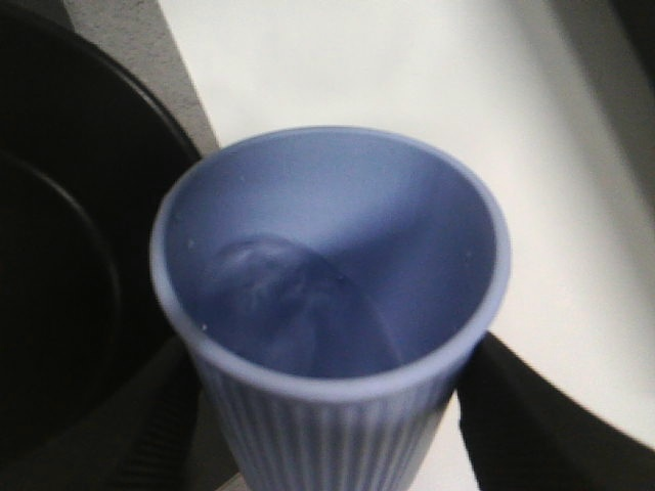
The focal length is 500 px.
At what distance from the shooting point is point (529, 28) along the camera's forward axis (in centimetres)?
31.2

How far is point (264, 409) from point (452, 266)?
6.7cm

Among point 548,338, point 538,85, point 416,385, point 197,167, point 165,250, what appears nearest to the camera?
point 416,385

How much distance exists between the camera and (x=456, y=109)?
345 millimetres

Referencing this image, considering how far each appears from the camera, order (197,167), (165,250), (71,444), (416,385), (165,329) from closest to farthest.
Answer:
1. (71,444)
2. (416,385)
3. (165,250)
4. (197,167)
5. (165,329)

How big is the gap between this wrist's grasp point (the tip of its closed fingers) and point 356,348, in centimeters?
5.5

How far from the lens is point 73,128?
0.773 ft

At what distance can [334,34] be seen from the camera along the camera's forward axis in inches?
14.88

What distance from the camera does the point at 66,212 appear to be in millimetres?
256

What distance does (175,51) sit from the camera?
461 millimetres

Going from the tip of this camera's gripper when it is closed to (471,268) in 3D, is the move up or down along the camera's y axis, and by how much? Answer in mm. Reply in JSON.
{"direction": "up", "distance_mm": 23}

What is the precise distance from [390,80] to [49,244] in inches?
9.62

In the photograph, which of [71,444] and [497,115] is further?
[497,115]

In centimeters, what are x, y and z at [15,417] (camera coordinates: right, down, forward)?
(-14.7, 8.5, 23.5)

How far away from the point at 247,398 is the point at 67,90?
0.19 m

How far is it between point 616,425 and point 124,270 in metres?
0.33

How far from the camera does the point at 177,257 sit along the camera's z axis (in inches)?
4.82

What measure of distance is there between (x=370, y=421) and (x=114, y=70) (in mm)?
190

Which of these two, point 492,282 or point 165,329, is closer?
point 492,282

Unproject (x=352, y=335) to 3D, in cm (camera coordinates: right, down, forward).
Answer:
(0.7, 3.5, 17.2)

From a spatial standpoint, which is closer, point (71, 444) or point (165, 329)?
point (71, 444)

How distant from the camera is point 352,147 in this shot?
15.0 cm

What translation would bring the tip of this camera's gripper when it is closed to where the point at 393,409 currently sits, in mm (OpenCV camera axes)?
(11, 1, -23)

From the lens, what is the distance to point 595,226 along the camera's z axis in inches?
12.59

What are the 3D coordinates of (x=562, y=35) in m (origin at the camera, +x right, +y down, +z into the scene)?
(0.139, -0.120, 0.304)

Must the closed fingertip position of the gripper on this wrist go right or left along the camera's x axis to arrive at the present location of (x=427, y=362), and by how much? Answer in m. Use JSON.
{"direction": "right", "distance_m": 0.018}

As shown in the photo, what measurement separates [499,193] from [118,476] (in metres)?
0.32
